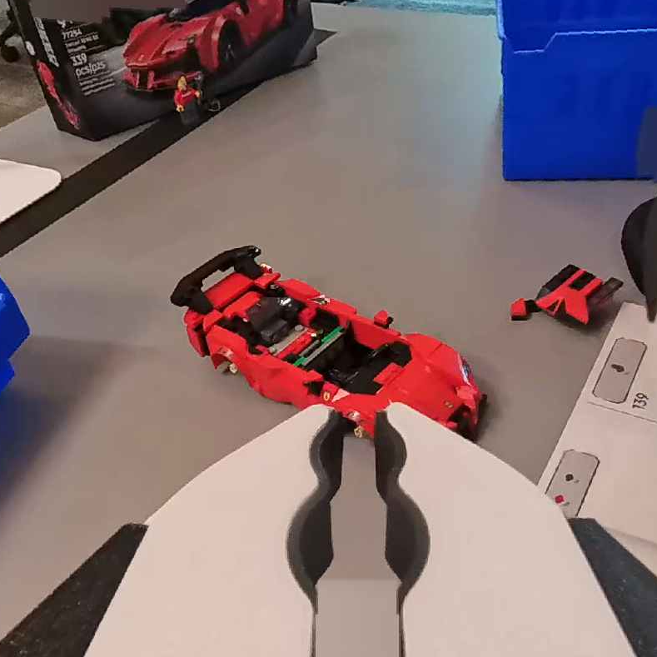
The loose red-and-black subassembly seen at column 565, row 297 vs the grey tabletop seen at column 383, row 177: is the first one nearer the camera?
yes
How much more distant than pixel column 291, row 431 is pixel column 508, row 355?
26.3 centimeters
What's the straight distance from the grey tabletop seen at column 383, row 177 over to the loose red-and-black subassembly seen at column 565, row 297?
22.2 centimeters
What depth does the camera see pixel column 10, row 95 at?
297.7 centimeters
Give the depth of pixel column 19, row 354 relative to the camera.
42.6 centimeters
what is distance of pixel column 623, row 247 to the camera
44.4 centimeters
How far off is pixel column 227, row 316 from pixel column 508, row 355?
16.0 centimeters
